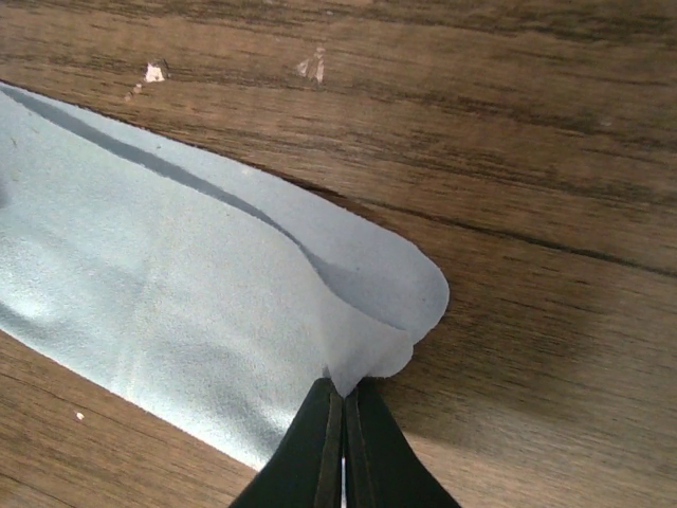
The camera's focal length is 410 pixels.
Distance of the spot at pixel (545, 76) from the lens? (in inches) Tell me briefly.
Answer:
Relative to the camera, the spot at pixel (545, 76) sits at a depth of 2.5 in.
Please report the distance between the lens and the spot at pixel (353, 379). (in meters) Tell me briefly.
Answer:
Measured from the camera, the spot at pixel (353, 379) is 0.091 m away.
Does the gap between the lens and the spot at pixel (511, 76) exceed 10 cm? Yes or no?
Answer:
no
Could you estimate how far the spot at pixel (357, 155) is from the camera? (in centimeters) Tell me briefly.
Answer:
The distance from the camera to the spot at pixel (357, 155) is 7.7 cm.
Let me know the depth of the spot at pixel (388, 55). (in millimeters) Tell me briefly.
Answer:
Looking through the camera, the spot at pixel (388, 55) is about 69 mm away.
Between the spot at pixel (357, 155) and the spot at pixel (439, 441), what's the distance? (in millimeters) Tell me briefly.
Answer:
Between the spot at pixel (357, 155) and the spot at pixel (439, 441), the distance is 67 mm.
